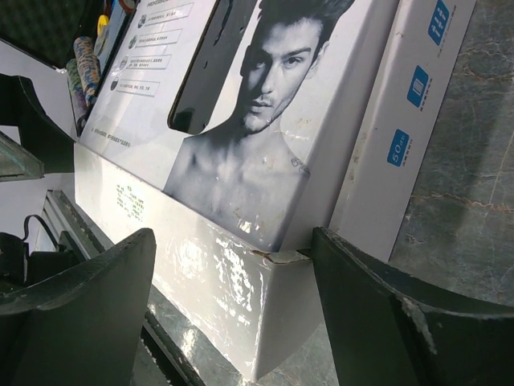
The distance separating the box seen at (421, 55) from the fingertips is 115 mm.
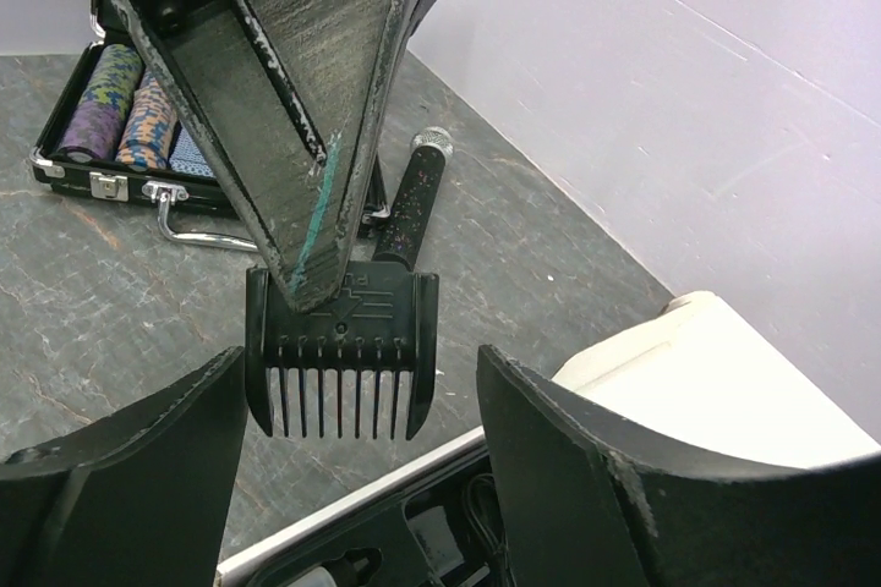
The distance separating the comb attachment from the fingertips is 18 mm.
